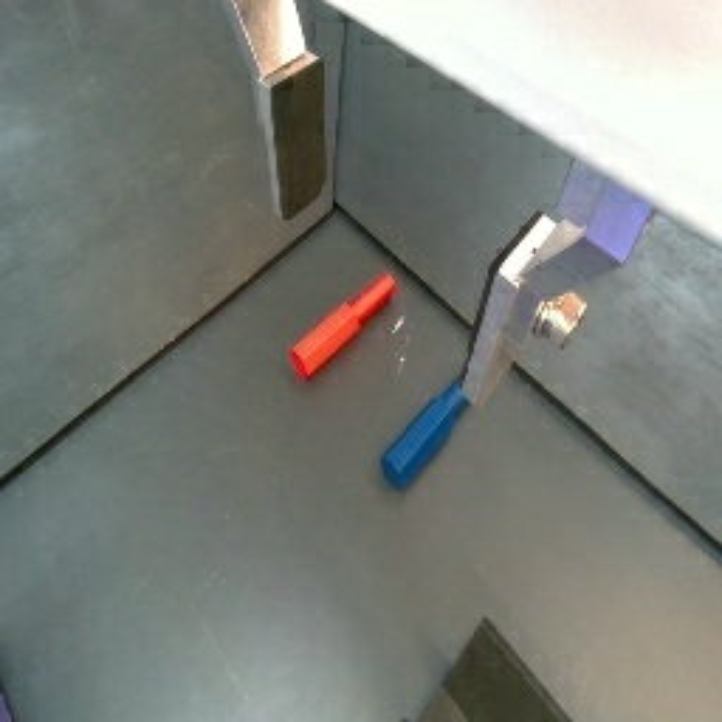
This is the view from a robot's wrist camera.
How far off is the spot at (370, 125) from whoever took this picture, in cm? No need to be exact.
~42 centimetres

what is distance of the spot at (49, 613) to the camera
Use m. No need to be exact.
~0.27 metres

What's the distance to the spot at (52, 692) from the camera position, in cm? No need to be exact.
~25 centimetres

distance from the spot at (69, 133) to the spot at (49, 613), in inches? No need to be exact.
~10 inches

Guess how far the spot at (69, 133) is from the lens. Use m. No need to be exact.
~0.31 metres

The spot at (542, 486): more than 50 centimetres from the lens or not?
nope

